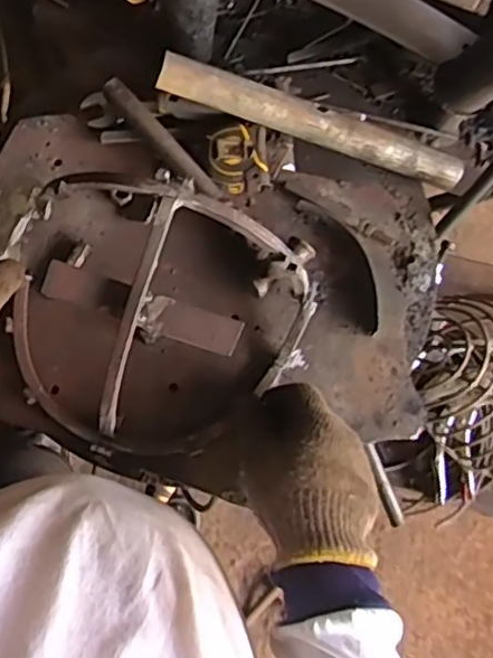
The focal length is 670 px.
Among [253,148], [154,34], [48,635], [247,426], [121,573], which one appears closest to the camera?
[48,635]

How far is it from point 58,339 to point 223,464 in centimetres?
16.8

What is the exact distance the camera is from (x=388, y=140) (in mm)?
607

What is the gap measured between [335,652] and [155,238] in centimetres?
28.6

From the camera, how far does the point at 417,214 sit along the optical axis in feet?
2.10

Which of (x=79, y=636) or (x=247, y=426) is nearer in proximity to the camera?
(x=79, y=636)

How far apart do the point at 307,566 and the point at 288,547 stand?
0.02 meters

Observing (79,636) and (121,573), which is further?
(121,573)

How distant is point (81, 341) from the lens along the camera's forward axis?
0.55 m

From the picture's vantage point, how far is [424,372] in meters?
0.88

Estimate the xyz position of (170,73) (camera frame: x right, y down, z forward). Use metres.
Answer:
(-0.063, -0.212, 0.542)

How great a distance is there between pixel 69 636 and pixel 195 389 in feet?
0.87

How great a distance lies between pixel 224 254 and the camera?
0.58 meters

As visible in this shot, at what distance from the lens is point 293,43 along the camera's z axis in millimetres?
654

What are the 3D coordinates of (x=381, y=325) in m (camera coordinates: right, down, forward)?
(0.110, -0.004, 0.575)

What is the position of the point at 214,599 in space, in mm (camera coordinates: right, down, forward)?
(-20, 158, 404)

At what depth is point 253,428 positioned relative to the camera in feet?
1.66

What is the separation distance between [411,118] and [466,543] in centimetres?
95.7

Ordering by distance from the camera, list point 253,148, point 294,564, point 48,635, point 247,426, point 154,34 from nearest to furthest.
point 48,635
point 294,564
point 247,426
point 253,148
point 154,34

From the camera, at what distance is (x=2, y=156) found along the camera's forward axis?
58.0 centimetres

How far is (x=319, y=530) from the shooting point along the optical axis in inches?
17.86

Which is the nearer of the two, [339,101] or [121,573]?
[121,573]

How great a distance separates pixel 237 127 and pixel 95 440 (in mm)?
295
